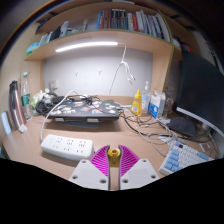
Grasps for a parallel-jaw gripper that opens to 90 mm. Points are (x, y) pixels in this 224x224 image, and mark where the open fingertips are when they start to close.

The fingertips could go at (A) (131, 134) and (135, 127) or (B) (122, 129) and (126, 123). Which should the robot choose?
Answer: A

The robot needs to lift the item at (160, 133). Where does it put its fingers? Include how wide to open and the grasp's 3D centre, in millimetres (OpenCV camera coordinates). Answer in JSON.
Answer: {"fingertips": [[137, 137], [140, 129]], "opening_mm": 55, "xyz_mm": [110, 88, 340]}

